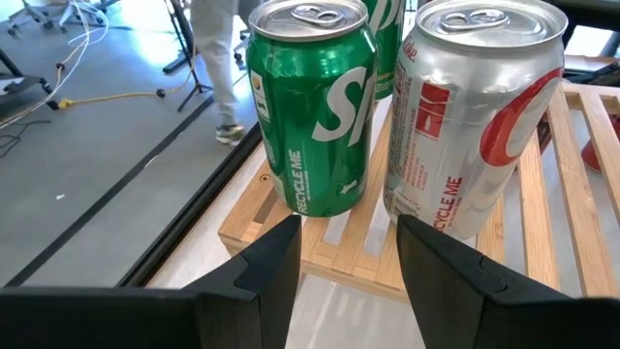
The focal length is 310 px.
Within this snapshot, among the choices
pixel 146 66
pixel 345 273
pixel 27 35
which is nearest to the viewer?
pixel 345 273

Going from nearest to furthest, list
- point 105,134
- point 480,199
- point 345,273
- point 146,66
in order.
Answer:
point 480,199 < point 345,273 < point 105,134 < point 146,66

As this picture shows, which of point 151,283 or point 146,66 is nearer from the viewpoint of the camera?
point 151,283

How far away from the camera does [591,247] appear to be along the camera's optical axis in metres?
0.187

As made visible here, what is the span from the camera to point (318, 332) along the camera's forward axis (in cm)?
32.9

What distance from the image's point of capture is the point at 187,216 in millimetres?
422

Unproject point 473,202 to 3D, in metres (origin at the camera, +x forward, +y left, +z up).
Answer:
(0.159, -0.082, -0.012)

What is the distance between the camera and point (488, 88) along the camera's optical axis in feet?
0.371

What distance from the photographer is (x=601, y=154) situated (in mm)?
239

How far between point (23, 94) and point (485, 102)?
3.403 metres

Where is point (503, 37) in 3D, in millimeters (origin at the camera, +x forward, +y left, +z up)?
(110, -68, 50)

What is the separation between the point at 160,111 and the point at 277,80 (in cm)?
235.9

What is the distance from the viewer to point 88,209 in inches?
62.16

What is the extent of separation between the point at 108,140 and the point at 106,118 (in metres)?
0.292

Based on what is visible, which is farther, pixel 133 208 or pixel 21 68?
pixel 21 68

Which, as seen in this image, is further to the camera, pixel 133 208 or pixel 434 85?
pixel 133 208

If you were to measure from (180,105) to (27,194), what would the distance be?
40.32 inches

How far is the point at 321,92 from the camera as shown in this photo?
13.8 centimetres

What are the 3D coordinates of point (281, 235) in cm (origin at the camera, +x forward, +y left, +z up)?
(8.7, 0.9, -1.6)

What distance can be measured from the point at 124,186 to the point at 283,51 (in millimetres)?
1839

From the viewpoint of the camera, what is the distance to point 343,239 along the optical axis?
7.94 inches

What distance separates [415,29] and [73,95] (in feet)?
10.076

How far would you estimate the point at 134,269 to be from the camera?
1.252 ft
